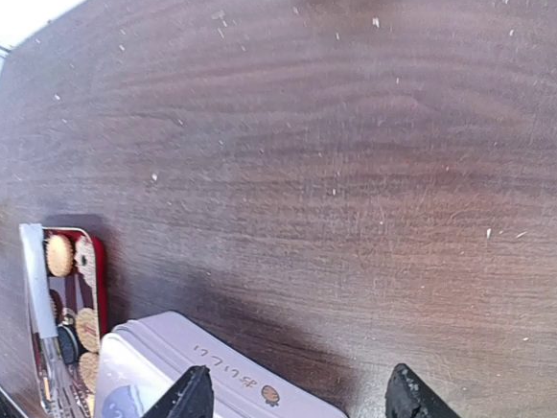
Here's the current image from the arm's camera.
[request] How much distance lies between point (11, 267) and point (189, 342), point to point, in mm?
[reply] 388 millimetres
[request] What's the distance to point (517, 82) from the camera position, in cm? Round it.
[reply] 17 centimetres
